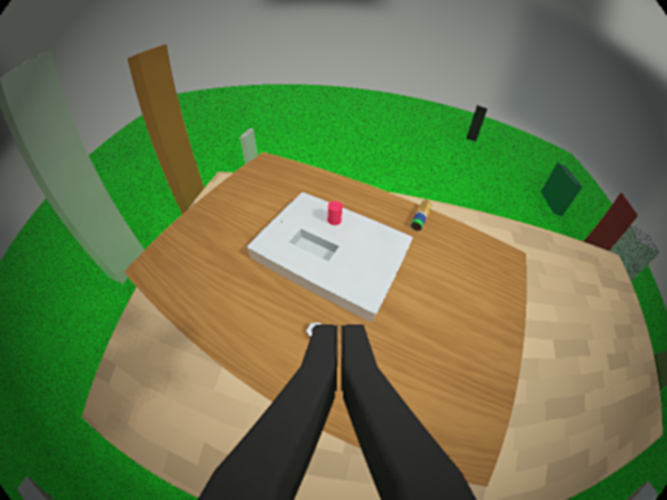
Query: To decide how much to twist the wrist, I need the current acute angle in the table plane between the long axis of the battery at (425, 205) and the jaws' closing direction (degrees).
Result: 60°.
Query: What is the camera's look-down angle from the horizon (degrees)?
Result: 51°.
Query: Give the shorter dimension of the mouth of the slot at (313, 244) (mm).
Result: 32 millimetres.
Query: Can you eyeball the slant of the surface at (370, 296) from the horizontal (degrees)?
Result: 0°.
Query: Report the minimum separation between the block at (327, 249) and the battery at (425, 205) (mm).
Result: 44 millimetres.
